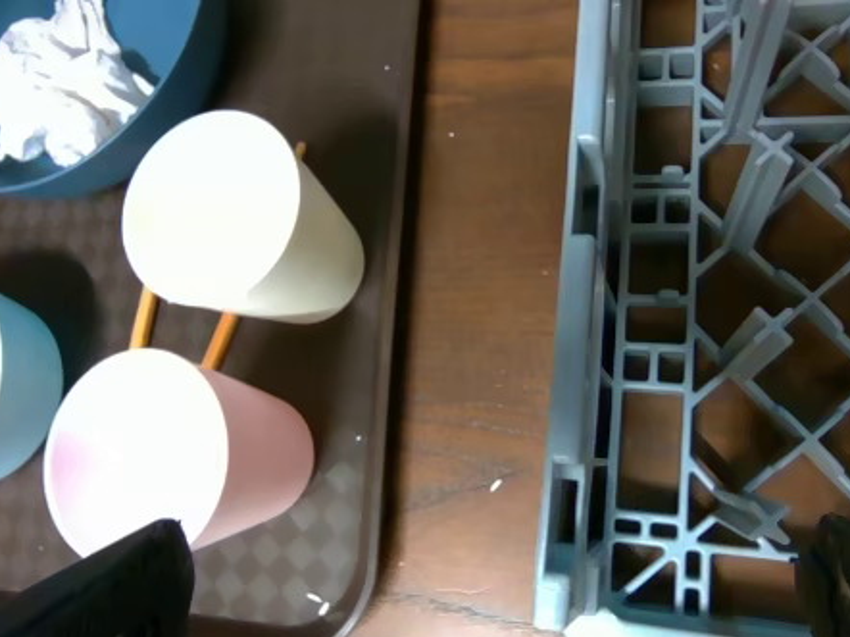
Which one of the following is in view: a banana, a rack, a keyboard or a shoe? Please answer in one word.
Rack
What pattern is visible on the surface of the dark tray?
The surface of the tray has a checkered pattern of small diamond shapes.
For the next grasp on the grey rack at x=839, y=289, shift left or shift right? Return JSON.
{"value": "right"}
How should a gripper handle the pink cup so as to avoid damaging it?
It should grip the cup gently by its side, without squeezing hard enough to deform it.
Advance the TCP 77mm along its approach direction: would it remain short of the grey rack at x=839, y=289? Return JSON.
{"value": true}
